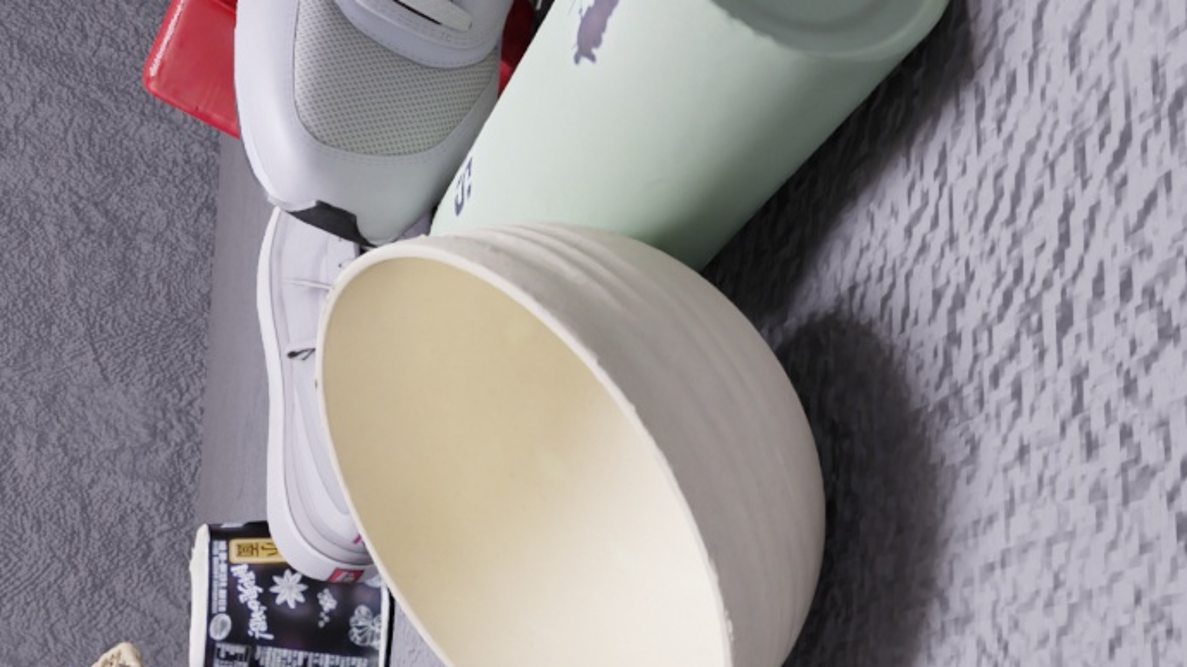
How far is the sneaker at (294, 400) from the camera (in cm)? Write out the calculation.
Opposite edges: (306, 222), (320, 579)
Real size across the line of sight: about 18.8 cm
Size in the image = sqrt((320 - 306)^2 + (579 - 222)^2) = 357 px
Focal length: about 1580 px
Depth = focal length * real size / size in the image = 1580 * 18.8 / 357 = 83.2 cm
